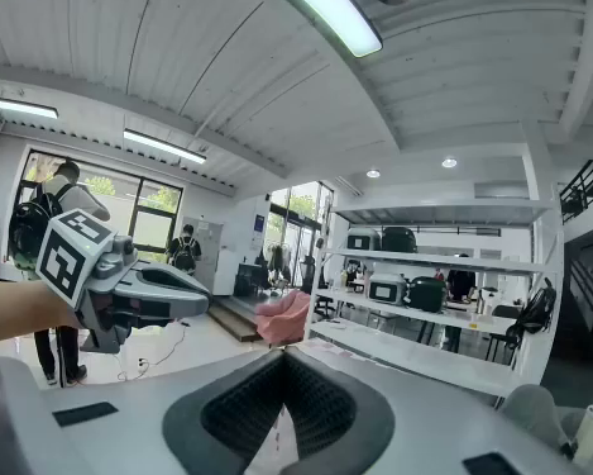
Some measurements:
Can you tell how far the surface at (429, 305) is from the camera?
About 4.1 ft
distance camera the surface at (245, 133)
About 8.0 ft
What is the depth value of the surface at (422, 181)?
About 17.0 ft
